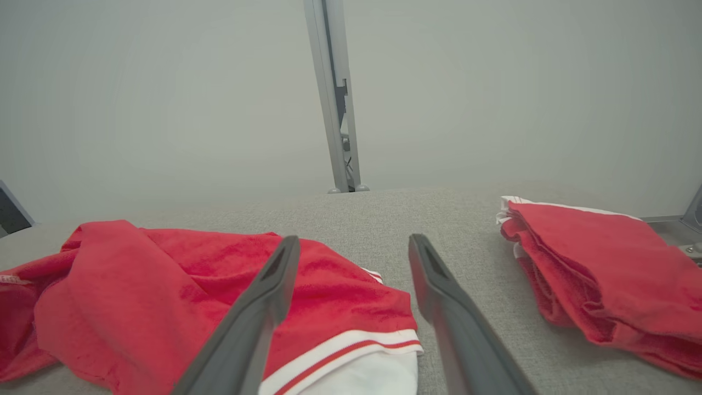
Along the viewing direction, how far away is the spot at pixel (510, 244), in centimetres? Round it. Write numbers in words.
Twenty-eight centimetres
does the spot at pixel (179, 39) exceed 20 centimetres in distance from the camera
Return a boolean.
True
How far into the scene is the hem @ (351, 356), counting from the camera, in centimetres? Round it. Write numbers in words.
Sixteen centimetres
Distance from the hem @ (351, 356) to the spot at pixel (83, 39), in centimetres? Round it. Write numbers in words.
Eighty-six centimetres
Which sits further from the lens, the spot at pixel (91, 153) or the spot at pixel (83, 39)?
The spot at pixel (91, 153)
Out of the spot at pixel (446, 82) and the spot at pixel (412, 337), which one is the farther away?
The spot at pixel (446, 82)
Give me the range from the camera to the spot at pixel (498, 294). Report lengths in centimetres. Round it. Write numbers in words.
Twenty-two centimetres
